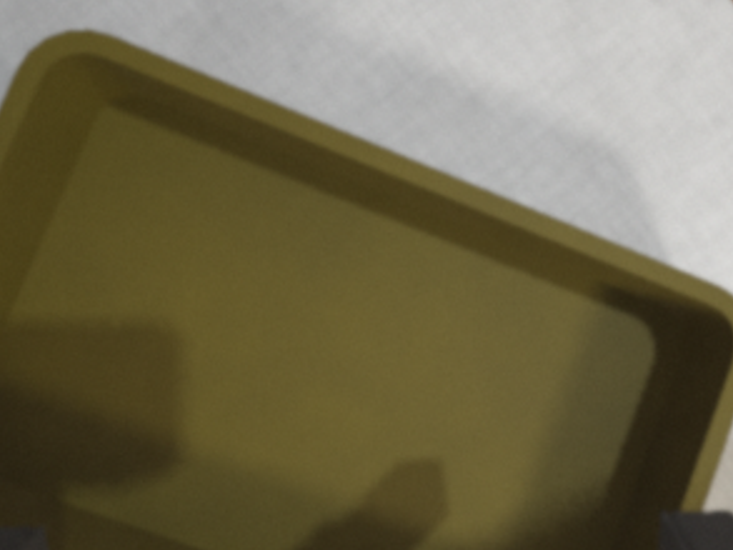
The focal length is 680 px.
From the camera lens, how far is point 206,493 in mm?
204

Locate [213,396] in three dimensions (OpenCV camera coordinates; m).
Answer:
(-0.043, 0.035, 0.205)

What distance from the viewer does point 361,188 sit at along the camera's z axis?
0.680 feet

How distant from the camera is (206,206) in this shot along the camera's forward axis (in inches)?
8.21

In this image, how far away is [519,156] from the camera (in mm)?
209

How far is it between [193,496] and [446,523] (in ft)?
0.241

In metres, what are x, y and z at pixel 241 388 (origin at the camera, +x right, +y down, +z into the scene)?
(-0.035, 0.033, 0.205)

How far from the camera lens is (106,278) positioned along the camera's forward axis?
0.683 feet

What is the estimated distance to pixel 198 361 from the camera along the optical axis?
0.676ft

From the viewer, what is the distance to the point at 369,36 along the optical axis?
0.699 ft

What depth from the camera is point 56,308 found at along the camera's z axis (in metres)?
0.208
